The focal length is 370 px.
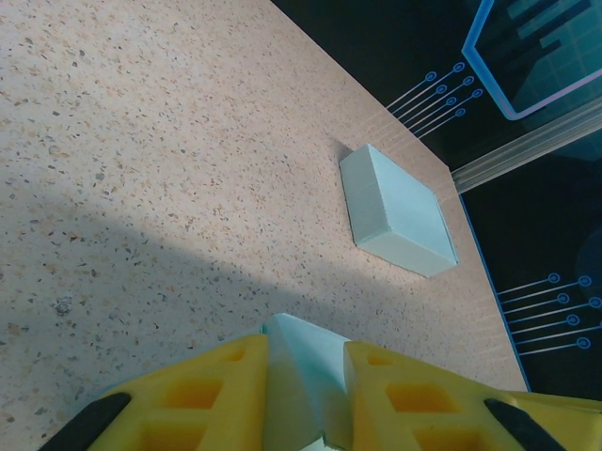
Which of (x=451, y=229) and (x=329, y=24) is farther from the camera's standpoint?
(x=451, y=229)

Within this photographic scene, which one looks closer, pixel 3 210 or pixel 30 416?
pixel 30 416

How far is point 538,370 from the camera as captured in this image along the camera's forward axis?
0.598 m

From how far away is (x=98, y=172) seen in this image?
19.4cm

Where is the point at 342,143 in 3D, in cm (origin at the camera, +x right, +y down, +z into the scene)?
(5.0, -9.7, 43.7)

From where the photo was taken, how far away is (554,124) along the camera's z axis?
68.0 cm

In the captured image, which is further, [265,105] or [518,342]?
[518,342]

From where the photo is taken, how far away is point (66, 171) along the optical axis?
181mm

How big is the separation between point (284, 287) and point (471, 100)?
54.2 centimetres

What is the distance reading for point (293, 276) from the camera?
0.896ft

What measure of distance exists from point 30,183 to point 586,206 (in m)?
0.775

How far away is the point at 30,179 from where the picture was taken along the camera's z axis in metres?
0.168

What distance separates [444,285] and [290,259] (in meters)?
0.292

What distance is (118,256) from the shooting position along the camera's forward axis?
0.600 feet

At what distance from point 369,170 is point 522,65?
1.321ft

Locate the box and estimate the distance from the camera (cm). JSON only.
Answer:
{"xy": [305, 385], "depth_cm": 9.3}

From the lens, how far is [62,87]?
0.652ft

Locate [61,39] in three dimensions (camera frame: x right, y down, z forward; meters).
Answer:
(-0.139, -0.108, 0.211)
